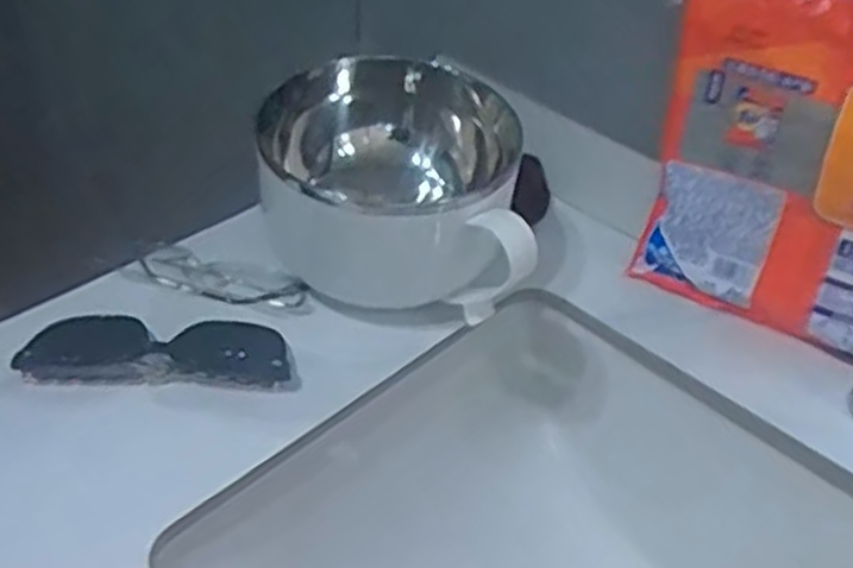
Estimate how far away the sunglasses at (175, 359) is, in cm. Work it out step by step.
Edges: (11, 359), (293, 368)
Actual span ≈ 15.6 cm
Span in the image = √((293 − 11)² + (368 − 359)²) = 282 px
Focal length ≈ 930 px
Depth = focal length × actual span ÷ span in the image = 930 × 15.6 ÷ 282 = 51.4 cm
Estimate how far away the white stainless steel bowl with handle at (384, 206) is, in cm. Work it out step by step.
Edges: (259, 189), (549, 190)
Actual span ≈ 17.0 cm
Span in the image = √((549 − 259)² + (190 − 189)²) = 290 px
Depth = focal length × actual span ÷ span in the image = 930 × 17.0 ÷ 290 = 54.5 cm
